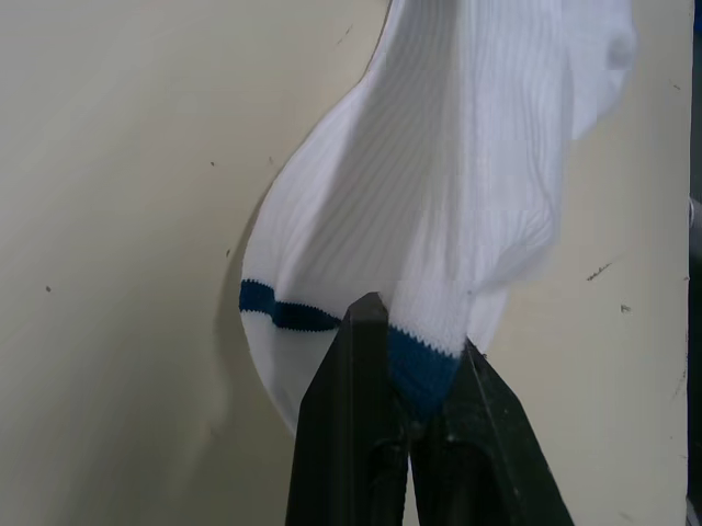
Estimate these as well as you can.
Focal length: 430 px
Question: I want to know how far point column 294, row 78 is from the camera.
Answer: 0.155 metres

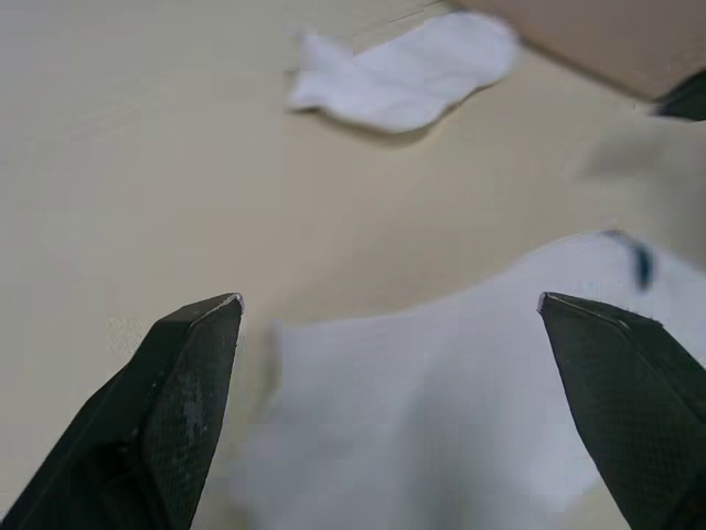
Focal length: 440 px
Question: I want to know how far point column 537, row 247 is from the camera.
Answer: 0.211 metres

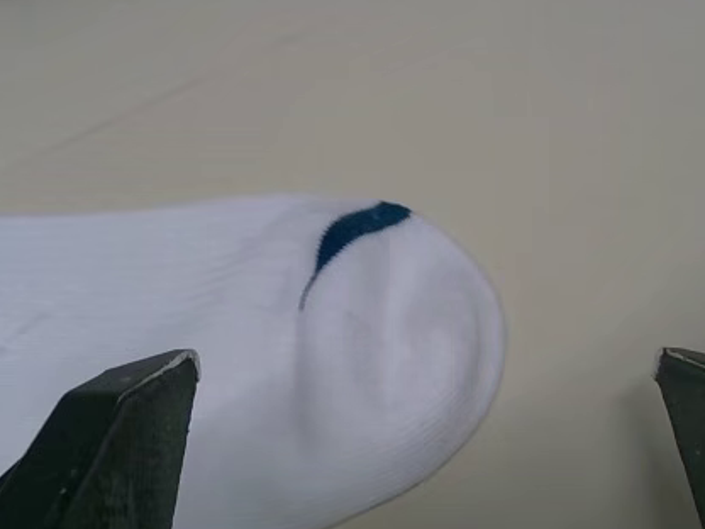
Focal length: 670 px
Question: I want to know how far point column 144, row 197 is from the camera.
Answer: 0.189 metres

